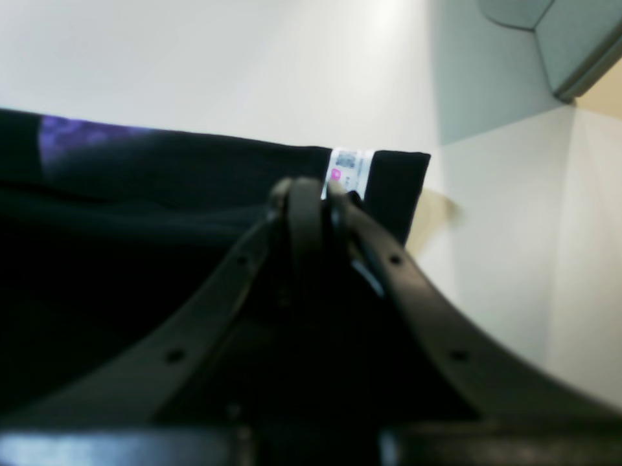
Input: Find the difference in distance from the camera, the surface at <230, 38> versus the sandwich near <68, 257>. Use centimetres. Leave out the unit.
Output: No sandwich visible
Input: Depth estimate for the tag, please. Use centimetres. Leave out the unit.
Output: 25.8
